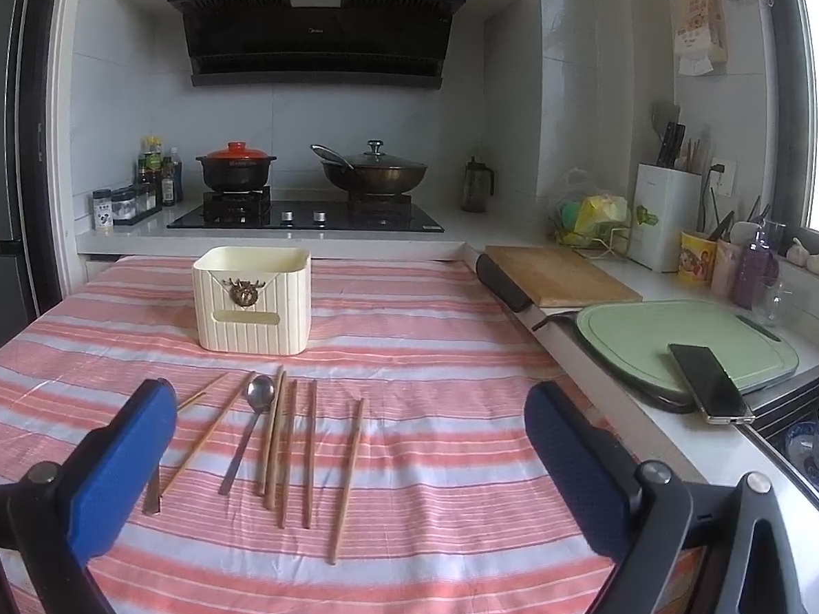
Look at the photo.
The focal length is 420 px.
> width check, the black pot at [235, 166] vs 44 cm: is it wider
no
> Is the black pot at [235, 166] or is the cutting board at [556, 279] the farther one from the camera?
the black pot
